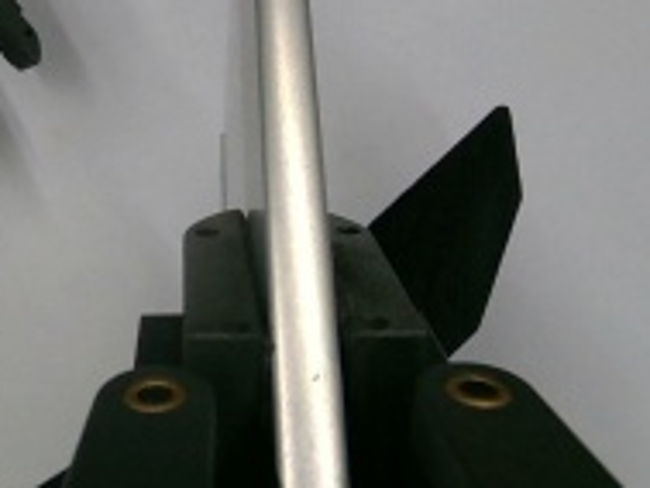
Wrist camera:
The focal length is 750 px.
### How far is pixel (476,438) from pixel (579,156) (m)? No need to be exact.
I'd say 0.29m.

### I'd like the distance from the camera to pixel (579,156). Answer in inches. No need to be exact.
I'd say 13in.

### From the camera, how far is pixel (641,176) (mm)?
Roughly 338mm from the viewpoint.

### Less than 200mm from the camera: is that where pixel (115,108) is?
No.

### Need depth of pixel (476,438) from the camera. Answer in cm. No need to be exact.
I'd say 7cm.

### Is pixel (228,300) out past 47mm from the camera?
Yes.

